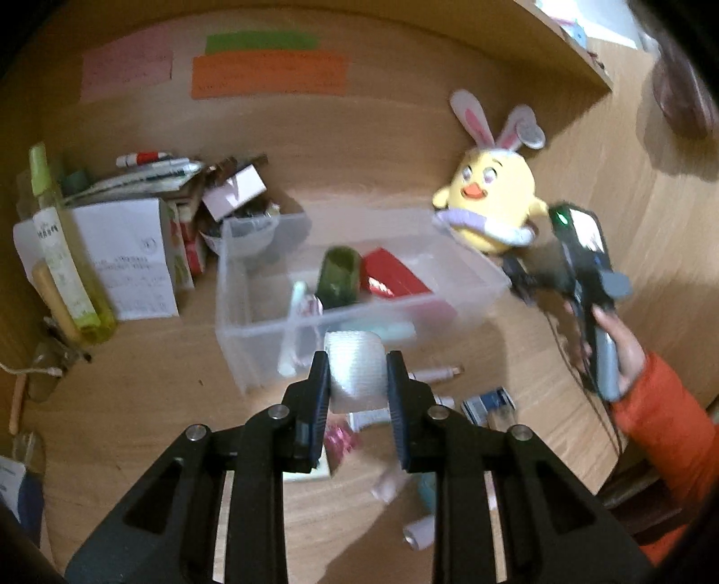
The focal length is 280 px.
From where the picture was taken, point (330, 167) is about 38.1 cm away.
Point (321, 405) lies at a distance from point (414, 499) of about 13.6 cm.
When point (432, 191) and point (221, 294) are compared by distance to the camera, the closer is point (221, 294).
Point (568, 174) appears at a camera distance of 32.0 cm.
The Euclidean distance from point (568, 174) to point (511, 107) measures 18.1 cm.
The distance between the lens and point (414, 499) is 15.0 cm.
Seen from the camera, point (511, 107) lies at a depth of 38.1 cm.
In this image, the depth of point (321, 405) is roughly 8.6 cm.
